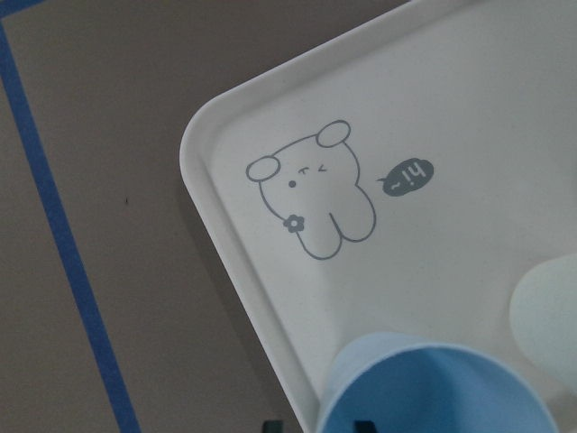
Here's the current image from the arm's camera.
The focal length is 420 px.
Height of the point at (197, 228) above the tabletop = 0 inches
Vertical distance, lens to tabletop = 9 inches
